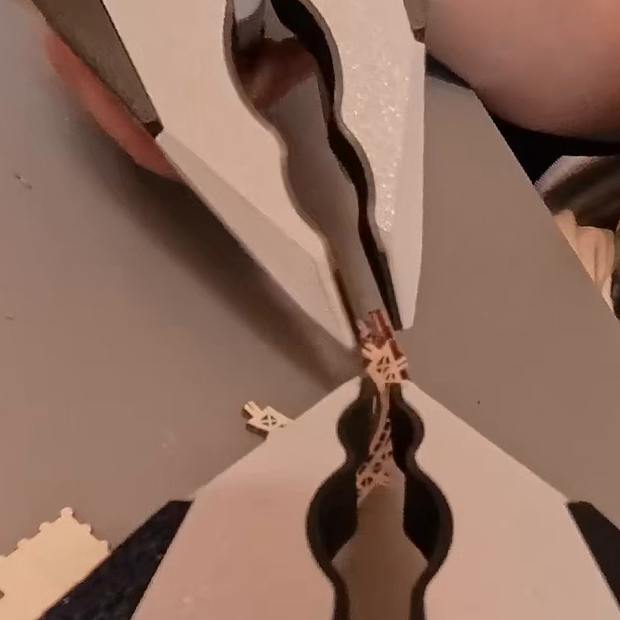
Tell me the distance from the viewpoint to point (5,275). I'd estimate 18.3 cm.
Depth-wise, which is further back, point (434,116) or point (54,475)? Point (434,116) is the more distant one.
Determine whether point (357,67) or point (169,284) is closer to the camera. Point (357,67), it seems.
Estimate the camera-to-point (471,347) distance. Its depth is about 23.0 cm.
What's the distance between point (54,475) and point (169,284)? They're about 6.9 cm apart.
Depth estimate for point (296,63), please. 20.7 cm or so.
